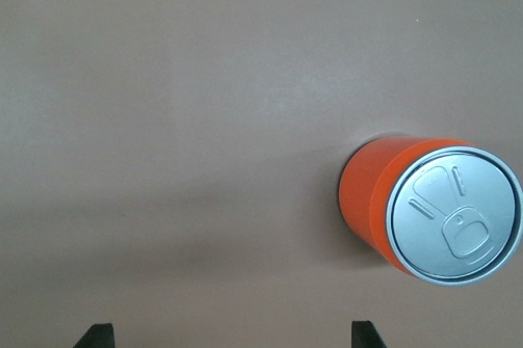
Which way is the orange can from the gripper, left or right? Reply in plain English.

Looks like right.

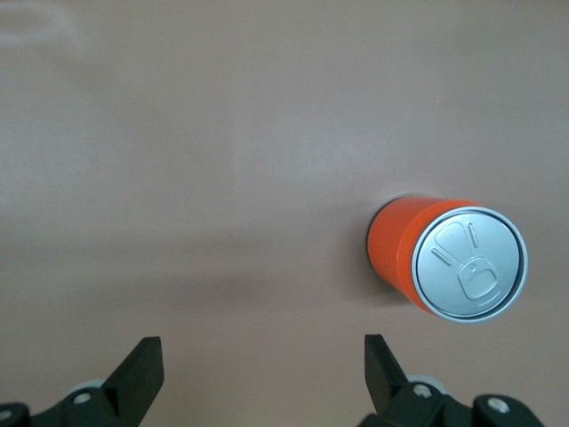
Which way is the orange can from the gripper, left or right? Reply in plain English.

Looks like right.

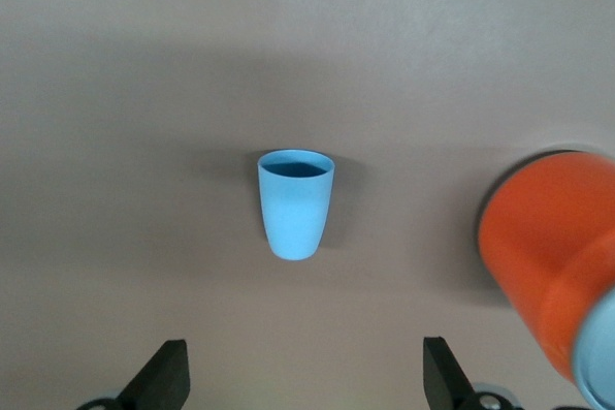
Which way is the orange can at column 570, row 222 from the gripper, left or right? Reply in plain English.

Looks like right.

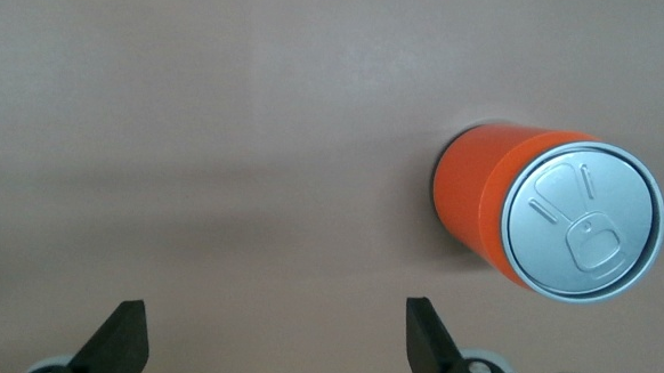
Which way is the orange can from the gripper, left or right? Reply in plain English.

Looks like right.

